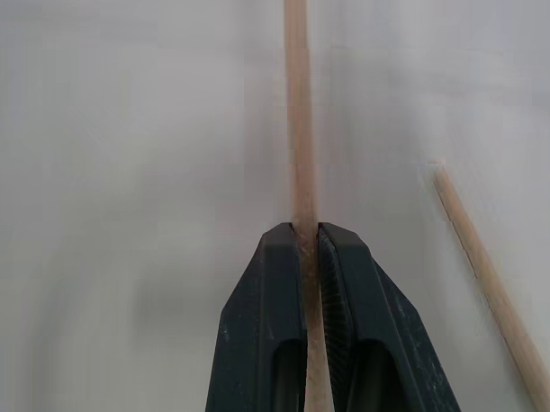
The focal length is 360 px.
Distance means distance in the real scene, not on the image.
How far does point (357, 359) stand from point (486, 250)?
0.083 meters

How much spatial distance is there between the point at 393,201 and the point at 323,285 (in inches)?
2.04

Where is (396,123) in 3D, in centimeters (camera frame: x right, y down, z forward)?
(4.5, -3.0, 13.2)

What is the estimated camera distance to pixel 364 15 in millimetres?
146

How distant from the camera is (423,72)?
14.2 centimetres

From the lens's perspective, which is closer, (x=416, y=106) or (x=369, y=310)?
(x=369, y=310)

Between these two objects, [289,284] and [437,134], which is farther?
[437,134]

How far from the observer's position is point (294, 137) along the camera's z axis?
0.388 ft

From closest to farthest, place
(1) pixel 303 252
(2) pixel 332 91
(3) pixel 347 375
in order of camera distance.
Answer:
1. (3) pixel 347 375
2. (1) pixel 303 252
3. (2) pixel 332 91

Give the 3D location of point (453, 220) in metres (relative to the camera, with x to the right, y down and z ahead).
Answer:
(0.061, 0.005, 0.122)

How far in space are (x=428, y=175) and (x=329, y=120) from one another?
4.1cm

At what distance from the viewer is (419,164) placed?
5.02 inches

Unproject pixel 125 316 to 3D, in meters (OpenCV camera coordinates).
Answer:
(-0.042, 0.031, 0.098)

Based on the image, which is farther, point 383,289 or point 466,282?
point 466,282

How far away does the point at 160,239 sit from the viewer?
0.107m

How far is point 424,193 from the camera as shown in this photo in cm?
12.4

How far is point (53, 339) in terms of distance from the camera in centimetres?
9.7

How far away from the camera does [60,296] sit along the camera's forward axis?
3.94 inches

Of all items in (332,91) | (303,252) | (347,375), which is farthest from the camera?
(332,91)

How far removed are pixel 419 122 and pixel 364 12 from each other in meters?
0.053

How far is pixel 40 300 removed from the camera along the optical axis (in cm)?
10.0

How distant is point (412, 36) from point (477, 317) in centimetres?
11.1

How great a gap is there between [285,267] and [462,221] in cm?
8.1
